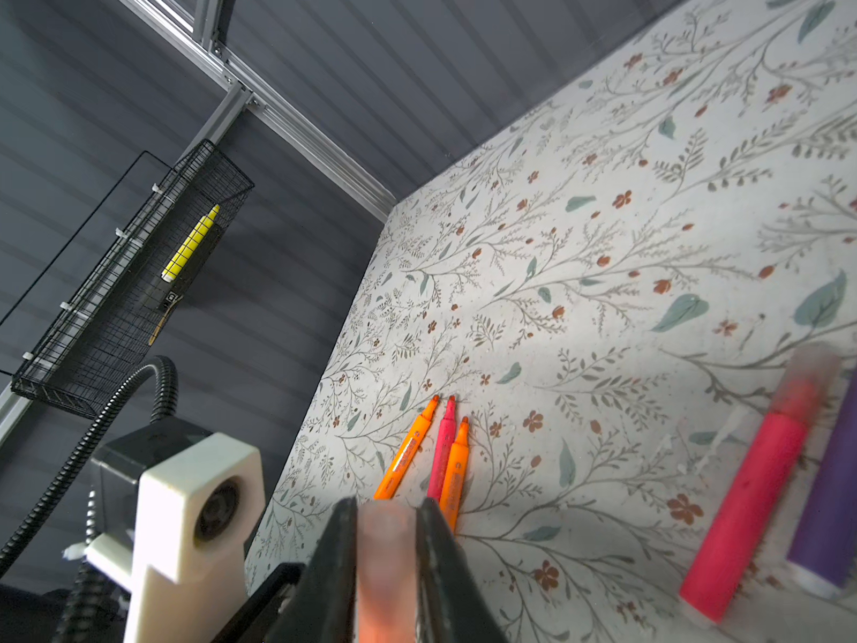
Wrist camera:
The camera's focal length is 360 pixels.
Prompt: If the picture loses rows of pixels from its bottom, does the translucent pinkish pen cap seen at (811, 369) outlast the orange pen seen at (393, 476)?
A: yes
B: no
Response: A

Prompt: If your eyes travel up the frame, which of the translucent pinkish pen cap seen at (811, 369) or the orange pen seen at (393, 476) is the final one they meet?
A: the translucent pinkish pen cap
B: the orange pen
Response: A

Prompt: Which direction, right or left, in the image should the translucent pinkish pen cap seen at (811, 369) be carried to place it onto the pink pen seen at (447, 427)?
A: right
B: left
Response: B

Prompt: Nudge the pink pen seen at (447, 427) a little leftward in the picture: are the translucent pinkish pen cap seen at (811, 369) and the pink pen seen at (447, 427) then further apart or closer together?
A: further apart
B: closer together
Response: A

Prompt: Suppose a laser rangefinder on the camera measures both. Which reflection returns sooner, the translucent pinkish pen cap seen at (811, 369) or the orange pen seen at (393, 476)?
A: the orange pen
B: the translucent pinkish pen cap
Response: B

